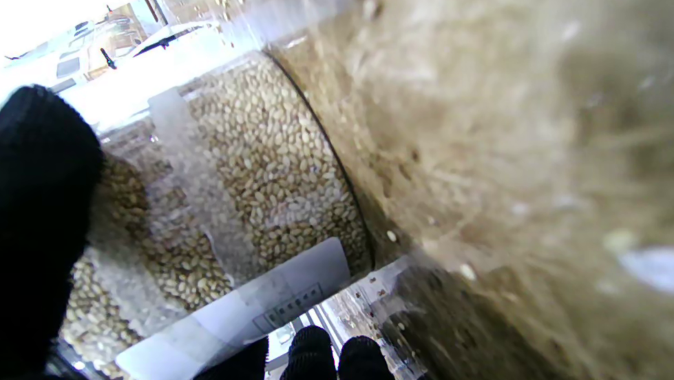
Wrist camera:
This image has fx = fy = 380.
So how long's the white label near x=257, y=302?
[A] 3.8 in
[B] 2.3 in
[B]
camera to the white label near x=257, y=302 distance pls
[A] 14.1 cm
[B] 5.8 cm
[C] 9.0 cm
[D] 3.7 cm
[C]
